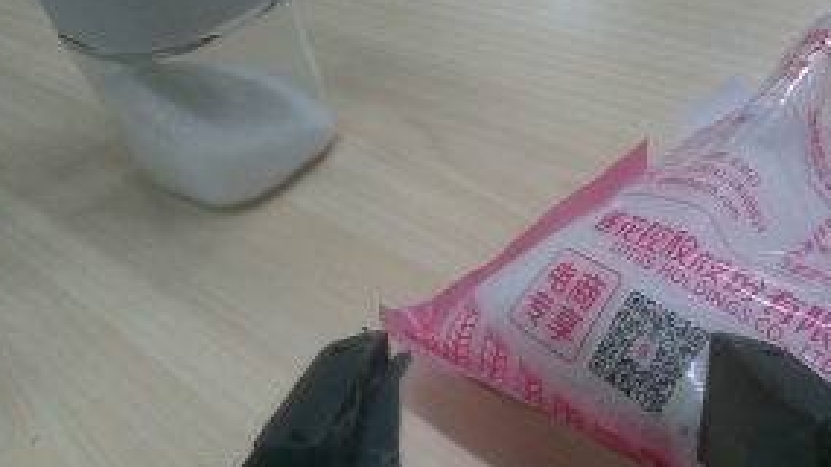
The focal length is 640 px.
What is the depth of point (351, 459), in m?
0.079
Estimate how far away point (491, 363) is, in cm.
17.3
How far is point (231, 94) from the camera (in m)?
0.229
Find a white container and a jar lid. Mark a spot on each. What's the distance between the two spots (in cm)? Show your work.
White container: at (190, 48), depth ~ 20.7 cm
Jar lid: at (123, 18), depth ~ 19.4 cm
Difference in the image plane ~ 1.5 cm
Depth difference = 20.7 - 19.4 = 1.3 cm
Straight-line distance = sqrt(difference in the image plane**2 + depth difference**2) = sqrt(1.5**2 + 1.3**2) = 2.0 cm
